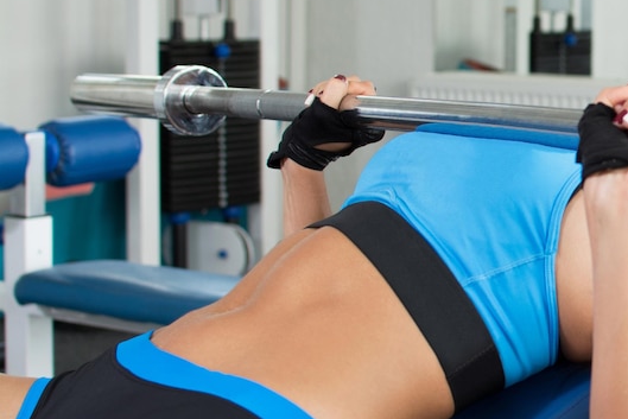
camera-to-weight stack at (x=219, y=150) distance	4.57m
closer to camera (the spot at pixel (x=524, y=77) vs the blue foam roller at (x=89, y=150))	the blue foam roller at (x=89, y=150)
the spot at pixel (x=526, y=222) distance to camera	1.98m
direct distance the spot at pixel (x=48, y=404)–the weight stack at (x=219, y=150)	2.61m
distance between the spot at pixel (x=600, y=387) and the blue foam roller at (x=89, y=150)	1.87m
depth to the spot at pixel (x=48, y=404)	2.01m
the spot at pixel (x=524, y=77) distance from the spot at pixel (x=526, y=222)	2.85m
